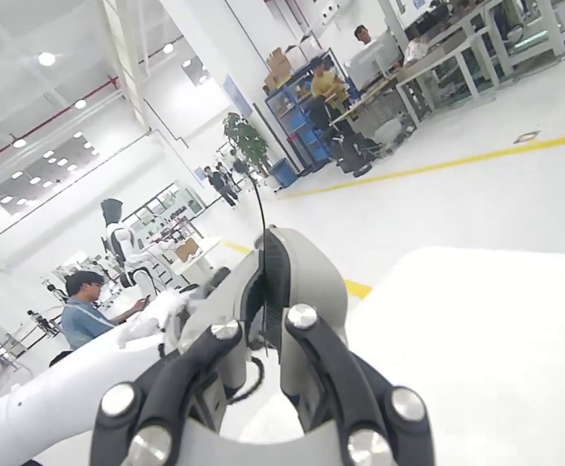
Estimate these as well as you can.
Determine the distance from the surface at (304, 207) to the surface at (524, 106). ~2.33 m
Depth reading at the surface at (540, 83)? ~2.75 m
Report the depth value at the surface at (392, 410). ~0.07 m
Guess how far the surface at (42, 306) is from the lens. ~5.66 m
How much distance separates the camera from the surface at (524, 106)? ~2.58 m
